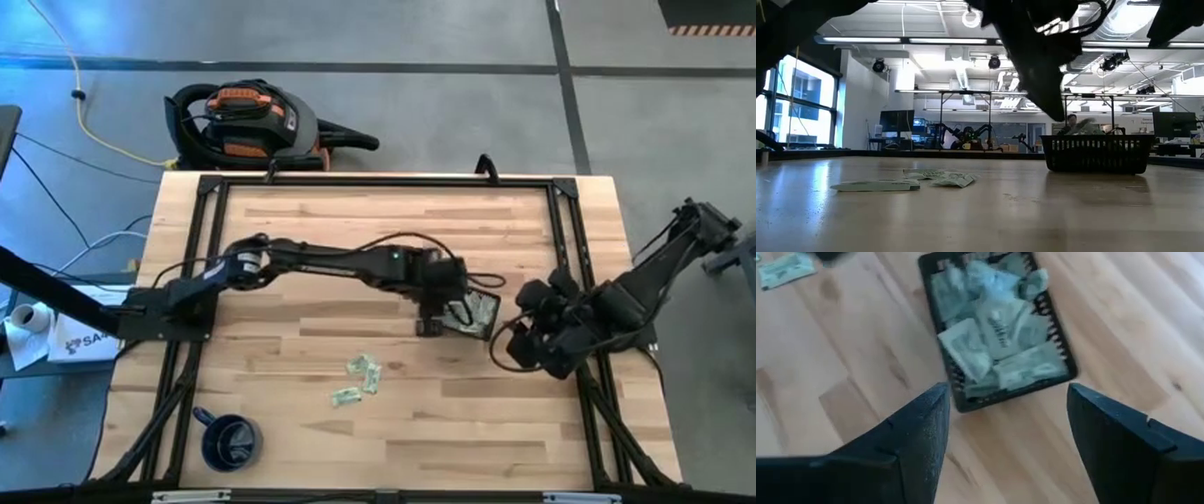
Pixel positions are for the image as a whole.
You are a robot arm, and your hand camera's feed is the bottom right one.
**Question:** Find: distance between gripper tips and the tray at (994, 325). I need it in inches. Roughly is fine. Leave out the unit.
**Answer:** 7

